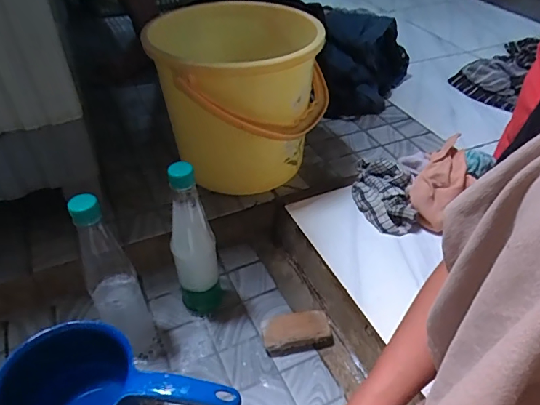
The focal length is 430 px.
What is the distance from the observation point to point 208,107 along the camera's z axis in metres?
0.63

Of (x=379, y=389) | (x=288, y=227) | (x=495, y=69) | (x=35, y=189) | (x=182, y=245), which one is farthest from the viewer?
(x=495, y=69)

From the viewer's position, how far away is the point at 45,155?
0.63 m

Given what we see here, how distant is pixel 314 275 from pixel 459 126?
0.53 metres

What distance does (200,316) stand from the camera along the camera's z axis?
0.66 meters

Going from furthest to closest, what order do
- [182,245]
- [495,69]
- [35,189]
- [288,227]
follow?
[495,69], [288,227], [35,189], [182,245]

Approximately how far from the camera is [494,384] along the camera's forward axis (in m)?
0.18

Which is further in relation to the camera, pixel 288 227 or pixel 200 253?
pixel 288 227

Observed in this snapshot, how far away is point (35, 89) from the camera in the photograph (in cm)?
58.7

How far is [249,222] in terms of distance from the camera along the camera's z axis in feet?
2.50

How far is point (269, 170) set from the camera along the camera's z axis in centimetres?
75.6

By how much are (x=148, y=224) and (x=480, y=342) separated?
0.59 metres

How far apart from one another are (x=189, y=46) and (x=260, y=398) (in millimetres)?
613

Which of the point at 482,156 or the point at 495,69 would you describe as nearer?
the point at 482,156

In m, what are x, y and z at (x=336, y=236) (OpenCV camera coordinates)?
(0.106, 0.055, 0.688)

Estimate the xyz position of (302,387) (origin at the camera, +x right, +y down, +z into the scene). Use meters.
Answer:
(0.044, 0.251, 0.577)

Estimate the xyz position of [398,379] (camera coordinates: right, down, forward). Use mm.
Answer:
(116, 160, 383)

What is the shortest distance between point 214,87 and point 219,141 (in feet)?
0.37

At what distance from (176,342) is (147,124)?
66.4 cm

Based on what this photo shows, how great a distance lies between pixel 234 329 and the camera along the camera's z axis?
0.65 metres

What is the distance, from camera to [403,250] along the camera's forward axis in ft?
2.20

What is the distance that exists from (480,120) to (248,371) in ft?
2.48

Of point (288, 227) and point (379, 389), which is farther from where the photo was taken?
point (288, 227)
